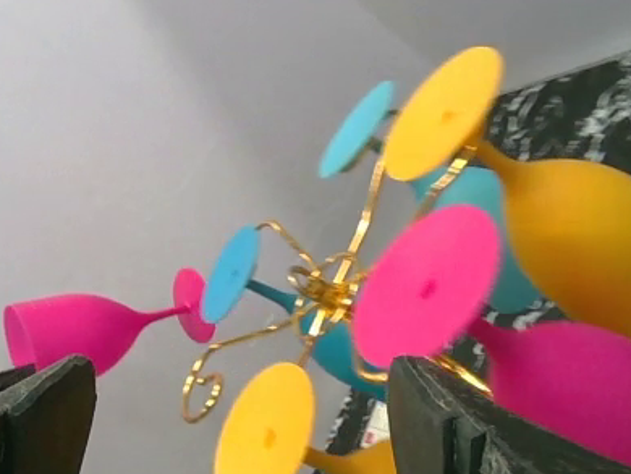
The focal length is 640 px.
In the depth comparison of the point at column 101, row 468 and the point at column 591, row 290, the closer one is the point at column 591, row 290.
The point at column 128, row 21 lies at roughly 77.6 cm from the camera.
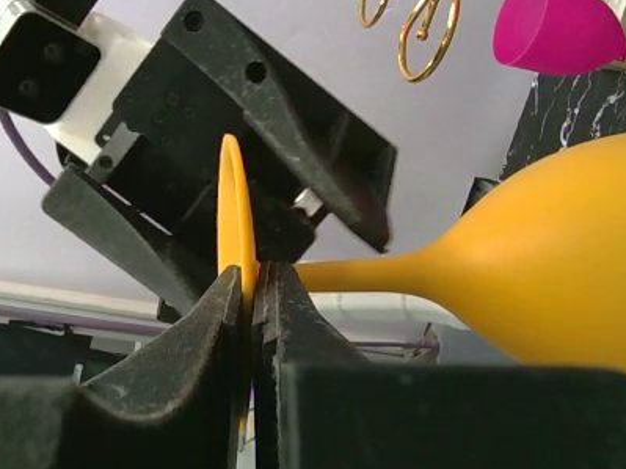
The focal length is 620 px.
In the depth comparison of the point at column 419, row 63 and the point at column 529, row 306, the closer one is the point at column 529, row 306.
The point at column 441, row 72 lies at roughly 80.8 cm from the camera.
